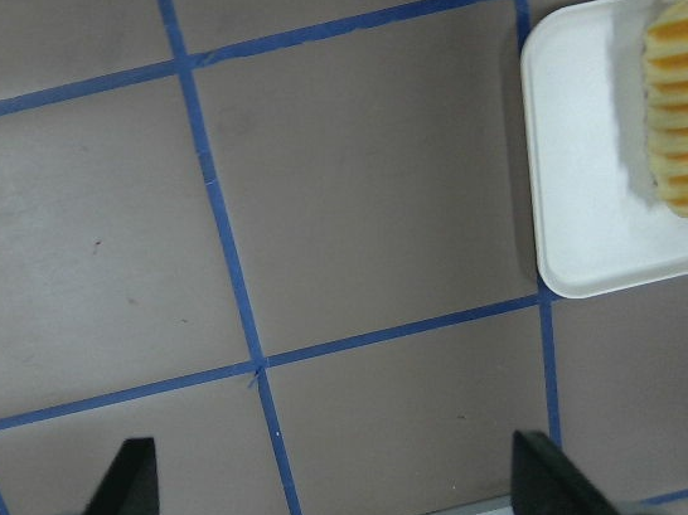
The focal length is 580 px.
1. As seen by the hand camera, should the hand move up or down to line up on the plate located at (x=607, y=237)?
up
2. What side-to-side motion aligns the claw with the plate located at (x=607, y=237)?
right 0.242 meters
3. How far ahead of the fingertips is the plate located at (x=607, y=237), measured along the gripper's pointing direction?
approximately 0.307 meters
